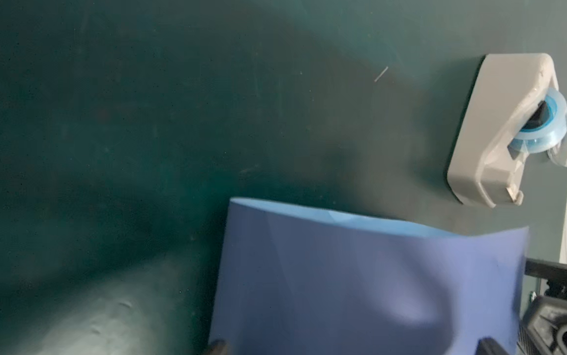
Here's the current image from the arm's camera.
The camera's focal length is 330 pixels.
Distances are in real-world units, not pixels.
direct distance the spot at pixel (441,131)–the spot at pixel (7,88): 22.3 centimetres
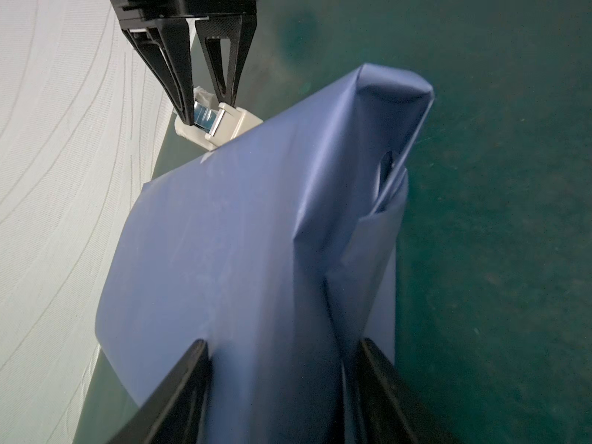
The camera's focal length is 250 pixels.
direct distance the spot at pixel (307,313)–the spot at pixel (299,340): 0.8 centimetres
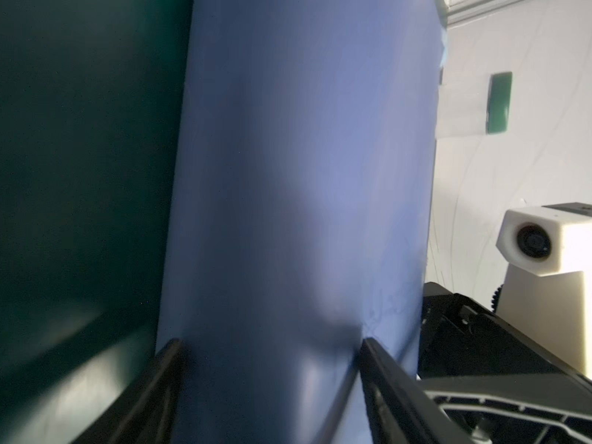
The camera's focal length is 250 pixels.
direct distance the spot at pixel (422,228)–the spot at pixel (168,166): 11.9 centimetres
